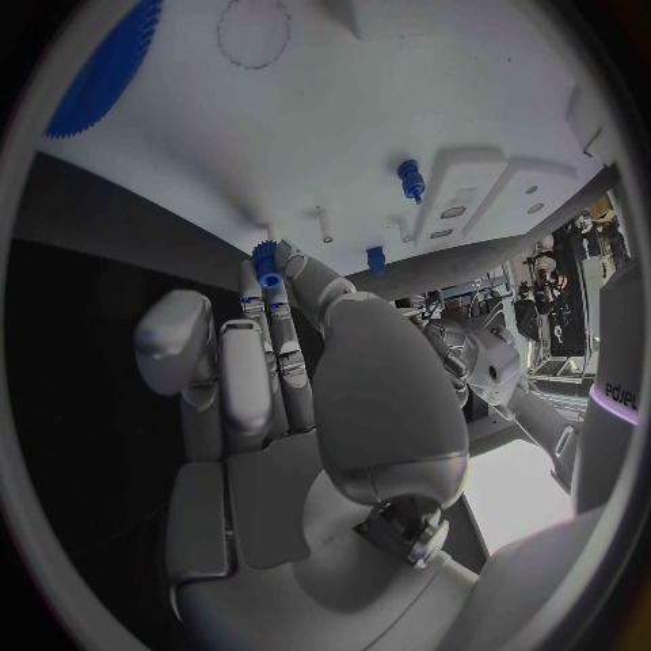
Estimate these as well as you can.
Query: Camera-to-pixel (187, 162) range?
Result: The camera is 2.4 inches from pixel (187, 162).
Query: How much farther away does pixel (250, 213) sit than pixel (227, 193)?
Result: 0.9 inches behind.
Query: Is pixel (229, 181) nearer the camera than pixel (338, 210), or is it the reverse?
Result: Pixel (229, 181) is in front.
